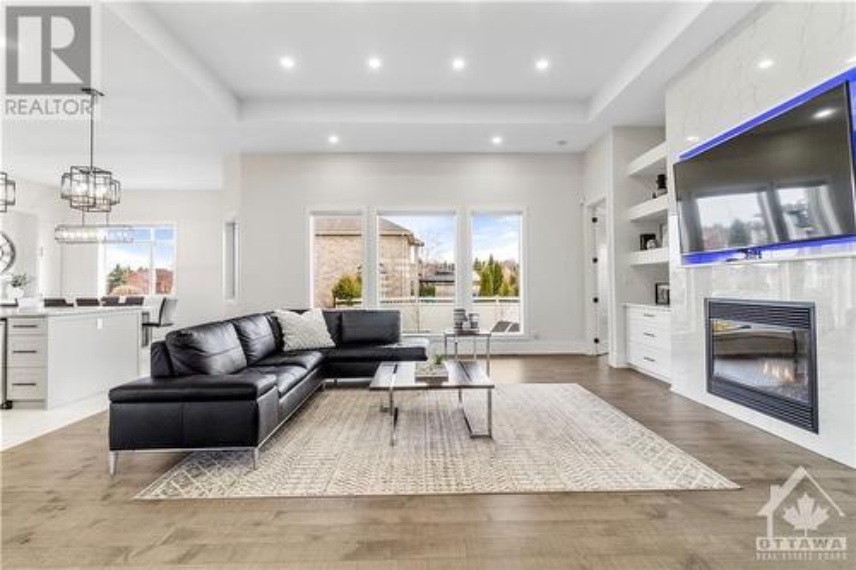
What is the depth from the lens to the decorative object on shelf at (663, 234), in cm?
576.2
